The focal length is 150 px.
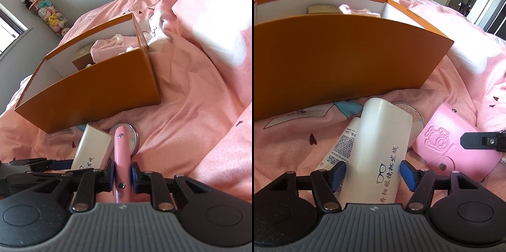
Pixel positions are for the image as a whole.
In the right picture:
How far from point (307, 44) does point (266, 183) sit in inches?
5.98

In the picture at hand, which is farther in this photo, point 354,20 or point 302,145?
point 302,145

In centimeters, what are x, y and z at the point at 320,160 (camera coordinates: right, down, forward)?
(-7.1, 4.1, 16.0)

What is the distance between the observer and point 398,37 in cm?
13.4

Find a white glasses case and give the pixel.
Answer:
(382, 139)

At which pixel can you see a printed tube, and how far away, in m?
(342, 143), 0.164 m

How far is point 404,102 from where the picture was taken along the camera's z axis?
0.215 meters

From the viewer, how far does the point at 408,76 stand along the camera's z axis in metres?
0.207

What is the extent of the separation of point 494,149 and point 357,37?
18.2cm

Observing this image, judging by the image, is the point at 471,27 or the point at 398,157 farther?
the point at 471,27

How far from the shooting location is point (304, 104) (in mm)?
154

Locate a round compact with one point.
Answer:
(414, 115)

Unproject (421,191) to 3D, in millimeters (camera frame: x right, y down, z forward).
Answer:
(23, 36, 72)

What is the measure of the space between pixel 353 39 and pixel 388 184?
0.141 m

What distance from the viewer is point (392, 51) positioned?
0.147 meters

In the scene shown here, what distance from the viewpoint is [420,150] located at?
0.179 meters

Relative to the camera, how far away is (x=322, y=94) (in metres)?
0.157

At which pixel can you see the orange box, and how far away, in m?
[334, 64], 0.129 m

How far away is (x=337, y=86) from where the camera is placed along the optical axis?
15.8 centimetres

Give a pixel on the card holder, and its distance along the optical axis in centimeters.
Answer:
[450,143], 15.4 centimeters

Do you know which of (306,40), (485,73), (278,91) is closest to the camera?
(306,40)

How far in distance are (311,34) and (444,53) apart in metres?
0.191
